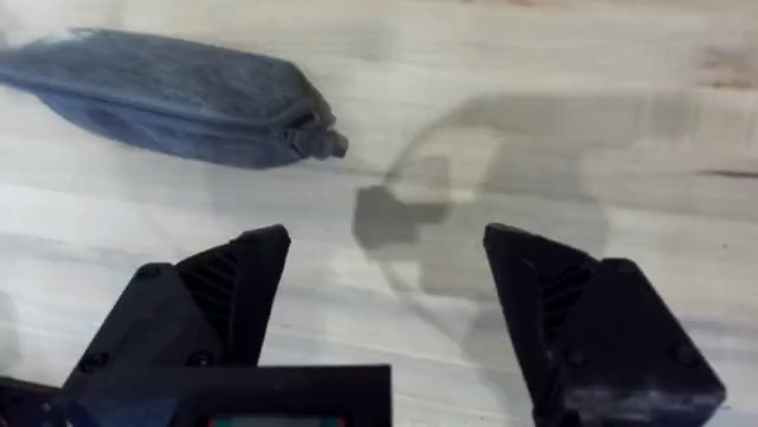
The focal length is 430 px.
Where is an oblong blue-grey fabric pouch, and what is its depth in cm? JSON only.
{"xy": [191, 100], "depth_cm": 27.8}
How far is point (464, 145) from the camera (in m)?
0.336
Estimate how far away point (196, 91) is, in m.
0.277
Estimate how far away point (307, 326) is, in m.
0.381
